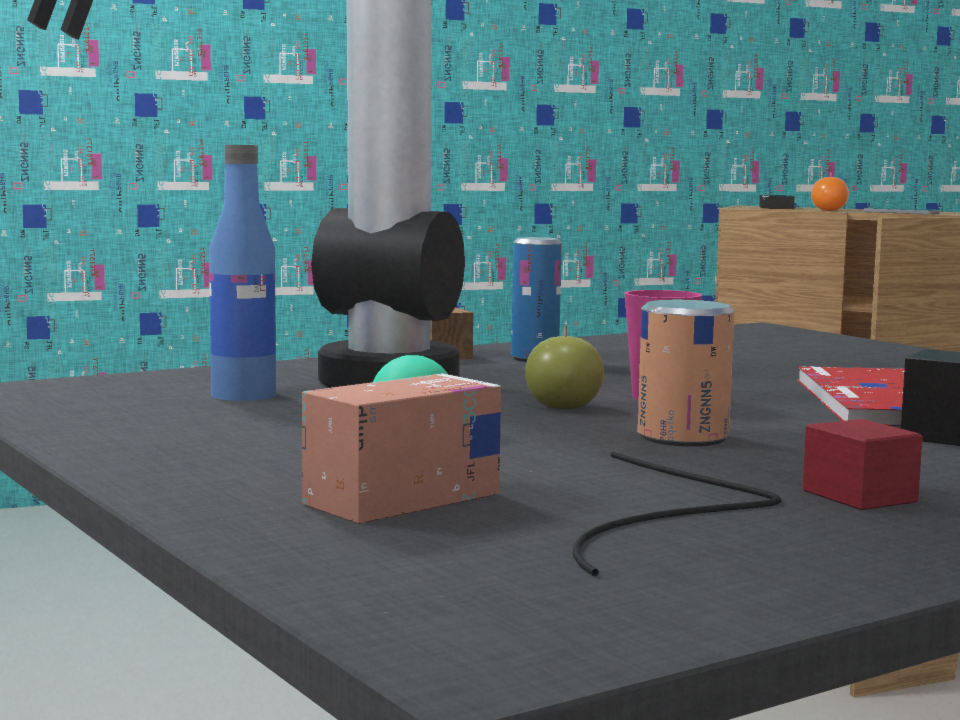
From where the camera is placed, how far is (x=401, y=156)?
4.302 ft

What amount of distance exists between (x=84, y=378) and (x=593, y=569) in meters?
0.762

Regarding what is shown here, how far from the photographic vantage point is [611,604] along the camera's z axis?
721mm

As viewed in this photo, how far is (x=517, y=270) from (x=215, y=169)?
9.890 feet

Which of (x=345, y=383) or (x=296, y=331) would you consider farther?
(x=296, y=331)

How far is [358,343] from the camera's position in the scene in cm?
134.8

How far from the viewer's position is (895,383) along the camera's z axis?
52.44 inches

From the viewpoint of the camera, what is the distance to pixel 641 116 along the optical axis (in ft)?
16.084

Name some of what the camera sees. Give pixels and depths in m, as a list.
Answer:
- can (685,372): 1.093 m

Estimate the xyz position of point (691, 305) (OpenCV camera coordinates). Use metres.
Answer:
(0.169, -0.044, 1.113)

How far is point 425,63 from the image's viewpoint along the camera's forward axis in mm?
1315

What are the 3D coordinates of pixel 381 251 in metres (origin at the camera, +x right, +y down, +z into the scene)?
(-0.093, -0.102, 1.312)

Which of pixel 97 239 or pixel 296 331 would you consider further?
pixel 296 331

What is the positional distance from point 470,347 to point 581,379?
334 millimetres

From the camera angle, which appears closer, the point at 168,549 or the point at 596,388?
the point at 168,549

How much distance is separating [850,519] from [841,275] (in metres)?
2.158

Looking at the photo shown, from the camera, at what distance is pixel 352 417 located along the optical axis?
859 millimetres

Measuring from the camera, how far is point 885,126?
5.307m
